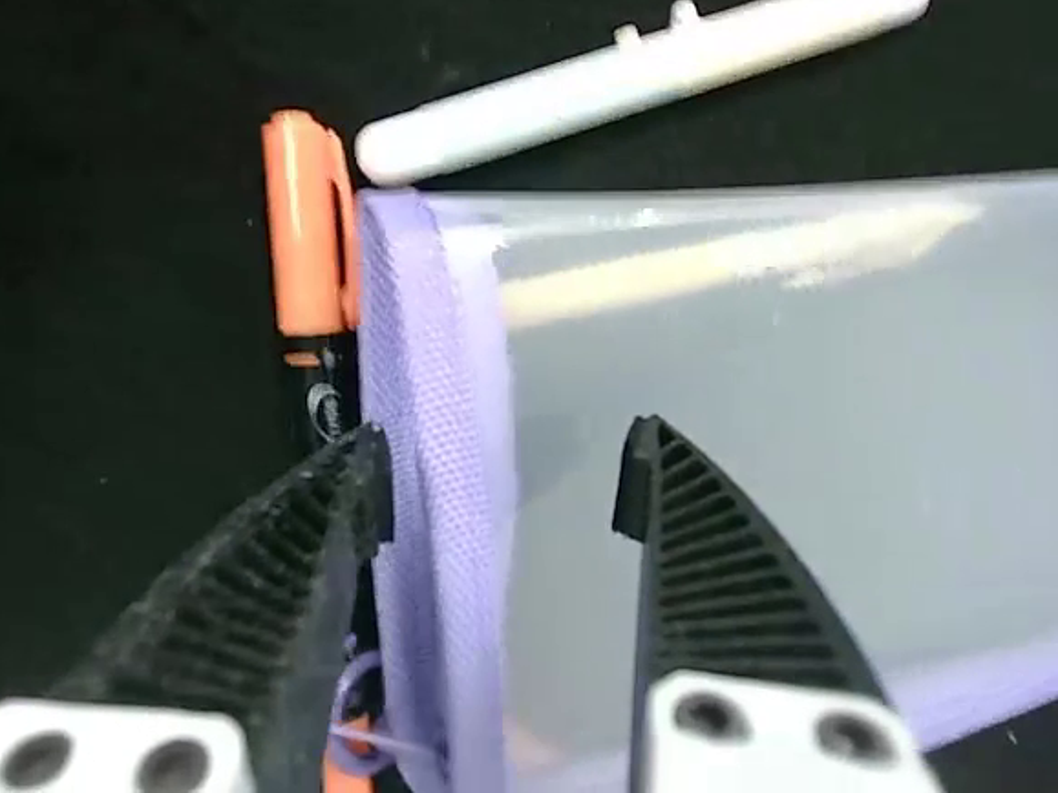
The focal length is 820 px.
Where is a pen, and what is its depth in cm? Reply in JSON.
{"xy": [638, 79], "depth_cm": 18.2}
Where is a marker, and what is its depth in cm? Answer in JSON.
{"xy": [304, 225], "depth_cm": 16.5}
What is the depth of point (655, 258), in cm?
18.9
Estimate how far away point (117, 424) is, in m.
0.163
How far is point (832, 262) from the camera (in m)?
0.200
